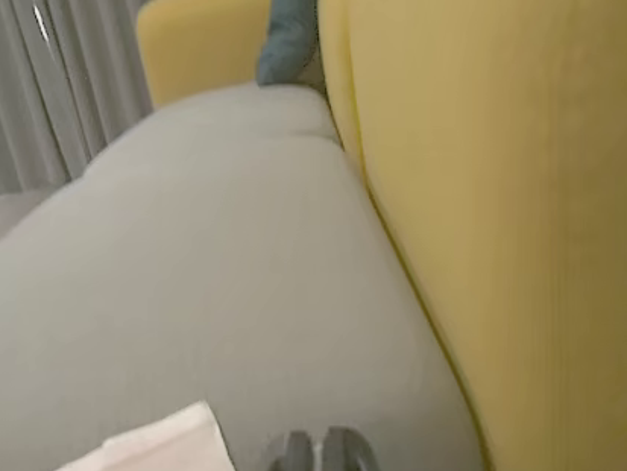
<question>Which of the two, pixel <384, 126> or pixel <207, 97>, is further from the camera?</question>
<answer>Pixel <207, 97></answer>
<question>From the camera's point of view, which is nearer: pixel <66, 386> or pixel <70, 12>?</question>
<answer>Pixel <66, 386></answer>
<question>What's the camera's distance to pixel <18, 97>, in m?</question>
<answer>3.61 metres</answer>
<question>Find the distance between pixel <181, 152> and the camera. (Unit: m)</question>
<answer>1.44 metres</answer>
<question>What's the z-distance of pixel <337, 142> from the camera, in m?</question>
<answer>1.56 metres</answer>
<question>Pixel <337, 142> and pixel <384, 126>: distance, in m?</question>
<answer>0.61 metres</answer>
